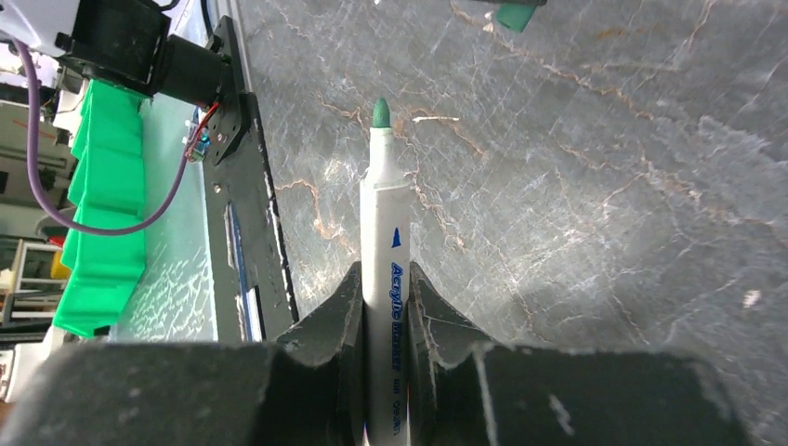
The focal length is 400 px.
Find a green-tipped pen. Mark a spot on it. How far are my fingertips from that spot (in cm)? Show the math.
Where the fingertips would meet: at (387, 269), depth ≈ 15.0 cm
Green-tipped pen: at (383, 224), depth ≈ 9.8 cm
Ahead = object depth − fingertip depth = 9.8 − 15.0 = -5.2 cm
Right of the fingertips ≈ -0.1 cm
Down from the fingertips ≈ -1.7 cm
Total distance = √(ahead² + right² + down²) = √((-5.2)² + (-0.1)² + (-1.7)²) = 5.5 cm
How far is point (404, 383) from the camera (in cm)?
11.0
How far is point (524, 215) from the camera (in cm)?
17.5
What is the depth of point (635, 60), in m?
0.15
